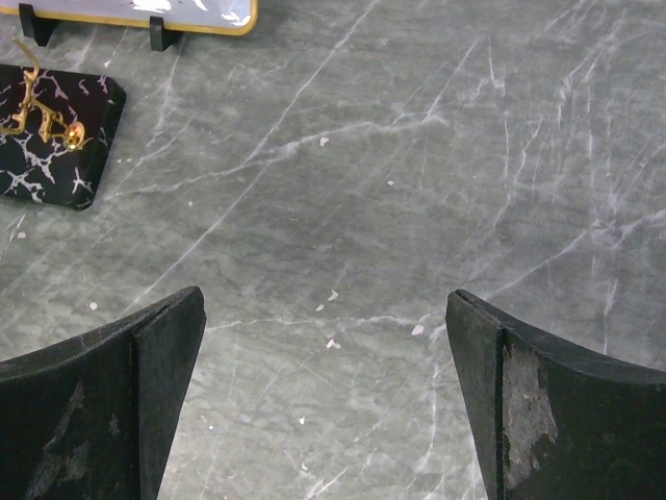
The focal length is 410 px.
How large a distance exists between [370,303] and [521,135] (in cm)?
20.5

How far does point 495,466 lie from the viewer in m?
0.106

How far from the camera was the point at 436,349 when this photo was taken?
341mm

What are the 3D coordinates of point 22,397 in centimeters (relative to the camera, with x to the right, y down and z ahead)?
(-4.8, 2.3, 6.1)

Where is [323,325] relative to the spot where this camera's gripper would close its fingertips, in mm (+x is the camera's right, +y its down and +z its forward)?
(-12, 51, 205)

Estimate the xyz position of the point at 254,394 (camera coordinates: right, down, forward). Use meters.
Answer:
(-0.074, 0.126, 0.348)

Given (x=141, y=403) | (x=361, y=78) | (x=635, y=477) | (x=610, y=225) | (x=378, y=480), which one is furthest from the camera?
(x=361, y=78)

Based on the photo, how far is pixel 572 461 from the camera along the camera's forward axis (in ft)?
0.244

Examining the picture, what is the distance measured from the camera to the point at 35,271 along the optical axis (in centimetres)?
39.4

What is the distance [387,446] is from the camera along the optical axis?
0.329 metres

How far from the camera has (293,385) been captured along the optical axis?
13.64 inches

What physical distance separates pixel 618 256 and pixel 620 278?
1.8cm

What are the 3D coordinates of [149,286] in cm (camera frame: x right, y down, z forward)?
(-17.8, 3.7, 37.8)

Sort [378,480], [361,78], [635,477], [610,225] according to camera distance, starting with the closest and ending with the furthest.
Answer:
[635,477]
[378,480]
[610,225]
[361,78]

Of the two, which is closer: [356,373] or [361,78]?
[356,373]

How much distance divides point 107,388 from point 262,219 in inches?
11.91

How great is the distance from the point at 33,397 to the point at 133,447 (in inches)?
1.58

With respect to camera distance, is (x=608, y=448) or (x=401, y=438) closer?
(x=608, y=448)

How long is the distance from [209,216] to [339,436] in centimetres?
22.8

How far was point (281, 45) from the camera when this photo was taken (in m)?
0.417

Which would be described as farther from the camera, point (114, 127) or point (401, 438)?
point (114, 127)

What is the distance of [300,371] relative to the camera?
0.348 meters

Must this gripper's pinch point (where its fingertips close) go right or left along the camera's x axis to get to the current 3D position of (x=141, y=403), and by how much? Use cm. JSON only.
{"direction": "left", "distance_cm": 4.6}

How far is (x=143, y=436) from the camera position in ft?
0.329

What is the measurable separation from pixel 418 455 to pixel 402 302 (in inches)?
4.82

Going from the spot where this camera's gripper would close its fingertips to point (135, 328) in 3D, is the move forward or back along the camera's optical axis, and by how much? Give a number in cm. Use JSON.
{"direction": "back", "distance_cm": 5.0}

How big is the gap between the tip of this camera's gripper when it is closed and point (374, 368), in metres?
0.213
